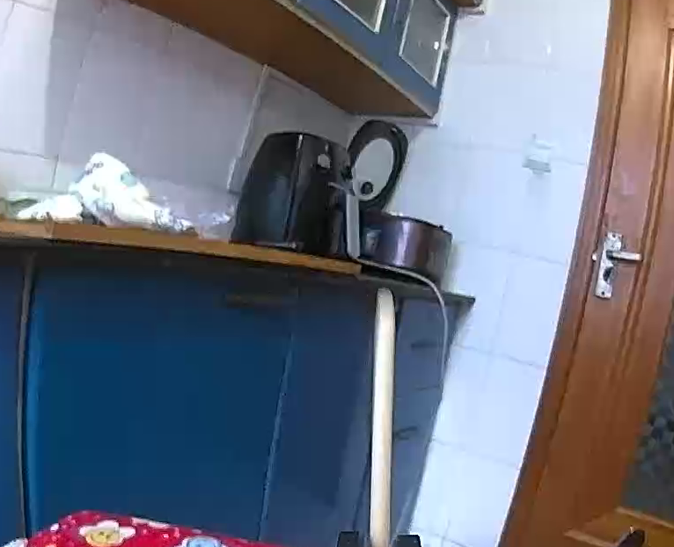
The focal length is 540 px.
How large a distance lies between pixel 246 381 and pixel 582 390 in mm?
947

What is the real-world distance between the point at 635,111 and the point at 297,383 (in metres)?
1.178

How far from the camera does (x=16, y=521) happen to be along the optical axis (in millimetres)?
497

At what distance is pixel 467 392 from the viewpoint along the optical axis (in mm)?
1510

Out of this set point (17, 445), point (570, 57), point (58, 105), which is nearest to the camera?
point (17, 445)

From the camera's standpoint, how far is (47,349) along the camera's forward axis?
52.6cm

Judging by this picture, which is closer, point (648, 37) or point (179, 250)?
point (179, 250)

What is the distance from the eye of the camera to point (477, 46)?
1606 mm

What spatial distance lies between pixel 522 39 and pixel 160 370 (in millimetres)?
1457

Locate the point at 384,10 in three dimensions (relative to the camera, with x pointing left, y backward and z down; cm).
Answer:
(-10.6, -129.3, -69.3)

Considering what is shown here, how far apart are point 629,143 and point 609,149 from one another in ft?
0.203

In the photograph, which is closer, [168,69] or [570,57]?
[168,69]

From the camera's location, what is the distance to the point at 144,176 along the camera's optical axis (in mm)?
1178

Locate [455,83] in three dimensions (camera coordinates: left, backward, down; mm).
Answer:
(-354, -1631, -620)

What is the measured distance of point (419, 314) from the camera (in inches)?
50.67

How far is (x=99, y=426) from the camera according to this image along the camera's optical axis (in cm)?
59.5

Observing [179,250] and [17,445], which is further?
[179,250]

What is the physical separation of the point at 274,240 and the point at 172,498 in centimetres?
60.5

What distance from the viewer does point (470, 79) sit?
160.6 centimetres

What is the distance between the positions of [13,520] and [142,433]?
20.7cm

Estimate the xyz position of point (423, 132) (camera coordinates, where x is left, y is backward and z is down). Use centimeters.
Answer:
(-26.1, -167.0, -45.4)

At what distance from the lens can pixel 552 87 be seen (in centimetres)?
147.1

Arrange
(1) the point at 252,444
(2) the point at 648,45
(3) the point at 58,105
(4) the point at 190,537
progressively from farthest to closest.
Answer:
(2) the point at 648,45 > (3) the point at 58,105 > (1) the point at 252,444 > (4) the point at 190,537
